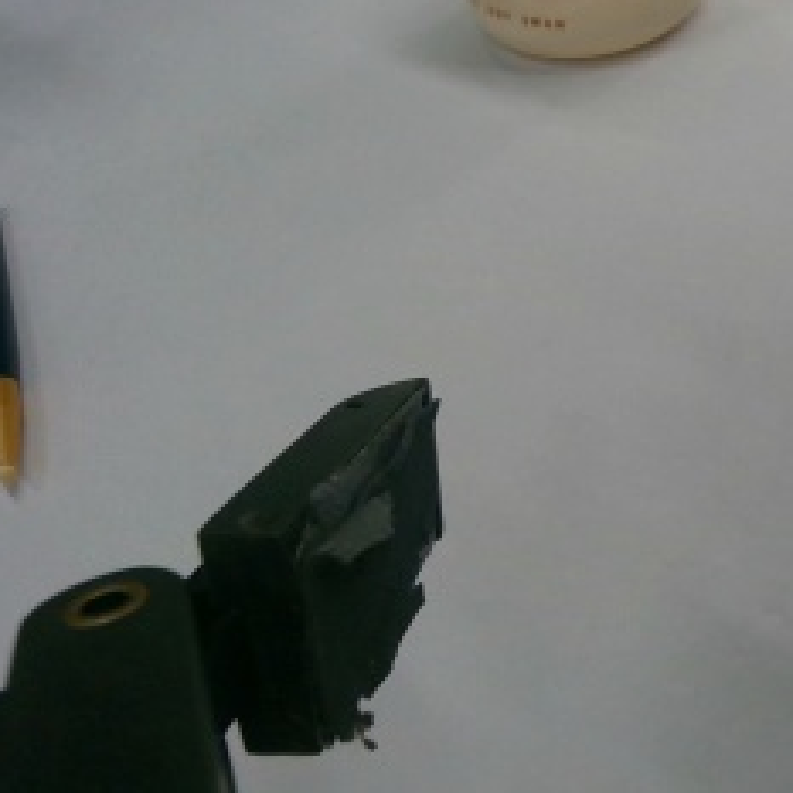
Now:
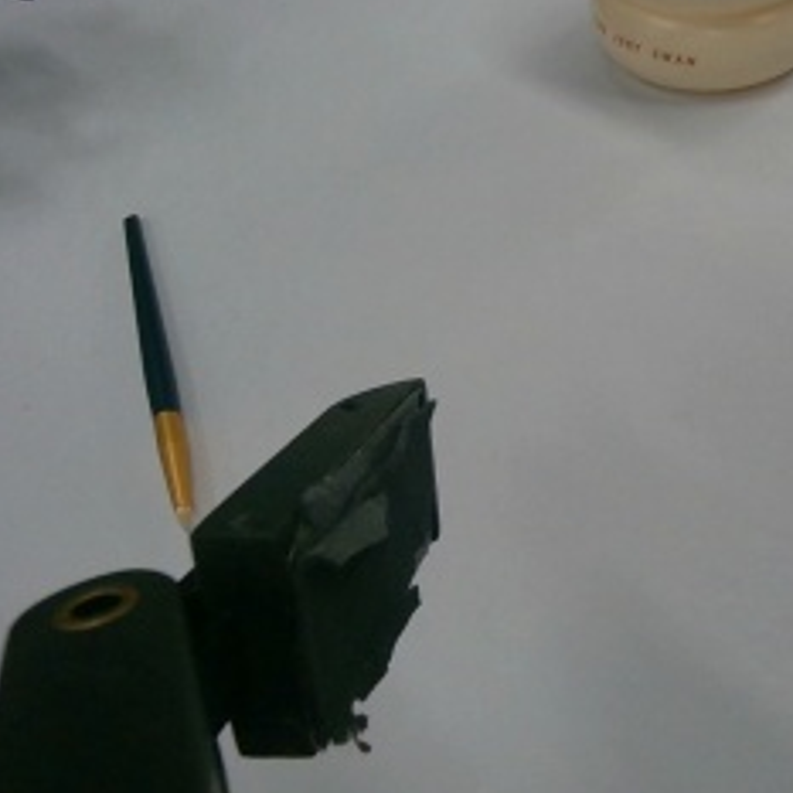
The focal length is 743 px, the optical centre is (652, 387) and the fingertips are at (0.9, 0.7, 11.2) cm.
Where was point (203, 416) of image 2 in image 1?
[44, 382]
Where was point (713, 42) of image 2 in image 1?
[582, 6]
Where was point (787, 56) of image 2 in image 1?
[661, 18]
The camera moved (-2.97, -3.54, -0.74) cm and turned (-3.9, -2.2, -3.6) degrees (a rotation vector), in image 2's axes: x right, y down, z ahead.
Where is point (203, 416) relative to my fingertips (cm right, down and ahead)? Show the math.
Match in image 1: (44, 382)
Lens distortion: small
Without the rotation = (44, 382) rotated by (3.9, 2.2, 3.6) degrees = (91, 296)
Shift in y = 296 − 416 = -120 px
Pixels from centre = 296 − 387 = -91 px
Depth = (focal length × move down − pixels from centre × move ahead) / shift = (743 × (-3.54) − (-91) × (-0.74)) / (-120) = (-2630.22 − 67.34) / (-120) = -2697.56 / (-120) = 22.5 cm
Right of the camera = (x − centre x) × depth / focal length = (203 − 652) × 22.5 / 743 = -13.6 cm
Down from the camera = (y − centre y) × depth / focal length = (416 − 387) × 22.5 / 743 = 0.9 cm
From the fingertips = (right, down, depth) − fingertips = (-13.6, 0.9, 22.5) − (0.9, 0.7, 11.2) = (-14.5, 0.2, 11.3) cm
Is that point where the fingertips would close? no
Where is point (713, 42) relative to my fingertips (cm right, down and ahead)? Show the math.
Match in image 1: (582, 6)
Lens distortion: small
Without the rotation = (582, 6) rotated by (3.9, 2.2, 3.6) degrees = (635, -62)
Shift in y = -62 − 42 = -104 px
Pixels from centre = -62 − 387 = -449 px
Depth = (focal length × move down − pixels from centre × move ahead) / shift = (743 × (-3.54) − (-449) × (-0.74)) / (-104) = (-2630.22 − 332.26) / (-104) = -2962.48 / (-104) = 28.5 cm
Right of the camera = (x − centre x) × depth / focal length = (713 − 652) × 28.5 / 743 = 2.3 cm
Down from the camera = (y − centre y) × depth / focal length = (42 − 387) × 28.5 / 743 = -13.2 cm
From the fingertips = (right, down, depth) − fingertips = (2.3, -13.2, 28.5) − (0.9, 0.7, 11.2) = (1.4, -13.9, 17.3) cm
Is that point where the fingertips would close? no
